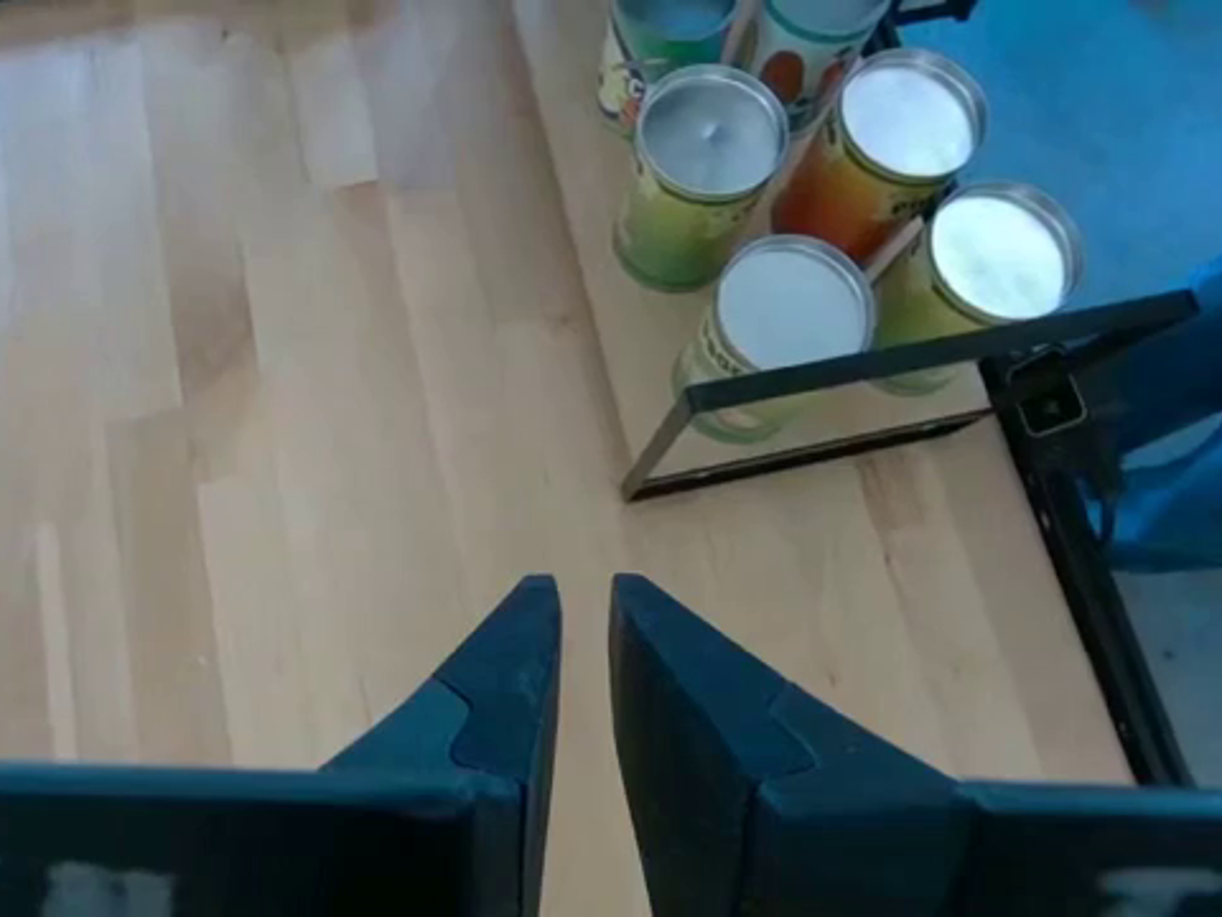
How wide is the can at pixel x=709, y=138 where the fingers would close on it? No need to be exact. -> 6 cm
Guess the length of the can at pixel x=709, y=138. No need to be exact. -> 11 cm
